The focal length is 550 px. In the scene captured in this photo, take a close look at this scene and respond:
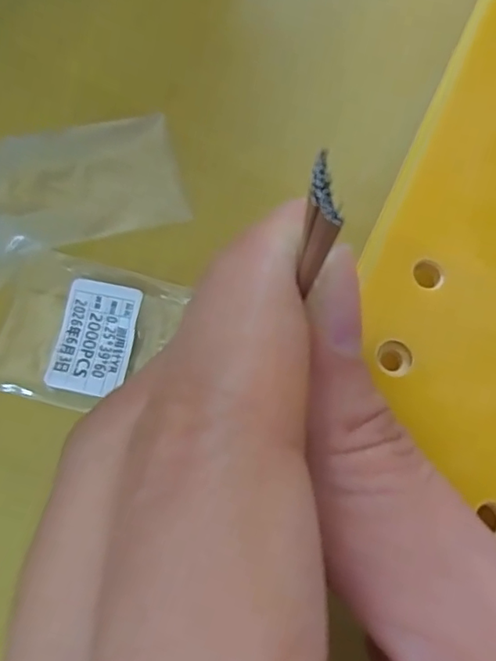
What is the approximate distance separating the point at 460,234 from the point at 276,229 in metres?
0.049

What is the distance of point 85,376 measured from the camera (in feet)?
0.478

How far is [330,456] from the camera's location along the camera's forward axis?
65 millimetres

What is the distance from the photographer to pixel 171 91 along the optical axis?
16.9 cm

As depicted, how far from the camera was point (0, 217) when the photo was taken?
0.153m

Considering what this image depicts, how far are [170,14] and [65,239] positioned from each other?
0.087 metres

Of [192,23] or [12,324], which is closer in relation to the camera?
[12,324]

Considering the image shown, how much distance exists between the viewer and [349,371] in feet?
0.227

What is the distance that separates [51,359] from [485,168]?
11.5 centimetres

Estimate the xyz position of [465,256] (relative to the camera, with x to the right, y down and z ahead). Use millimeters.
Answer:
(40, -14, 99)

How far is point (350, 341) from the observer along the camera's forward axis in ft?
0.234

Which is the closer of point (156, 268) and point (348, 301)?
point (348, 301)

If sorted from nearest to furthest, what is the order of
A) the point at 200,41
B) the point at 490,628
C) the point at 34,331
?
the point at 490,628
the point at 34,331
the point at 200,41

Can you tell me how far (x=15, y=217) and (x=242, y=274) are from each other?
115mm

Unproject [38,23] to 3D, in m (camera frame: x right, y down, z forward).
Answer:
(-0.069, -0.102, 0.175)

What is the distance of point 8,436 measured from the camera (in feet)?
0.479

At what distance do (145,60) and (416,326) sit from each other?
0.131 meters

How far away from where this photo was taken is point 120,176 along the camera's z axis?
0.161 meters

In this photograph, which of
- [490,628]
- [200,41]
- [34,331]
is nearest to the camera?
[490,628]

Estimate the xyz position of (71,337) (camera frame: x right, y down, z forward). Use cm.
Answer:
(-4.7, 0.1, 14.9)

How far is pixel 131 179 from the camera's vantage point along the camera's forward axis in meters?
0.161

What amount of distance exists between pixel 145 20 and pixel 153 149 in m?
0.049
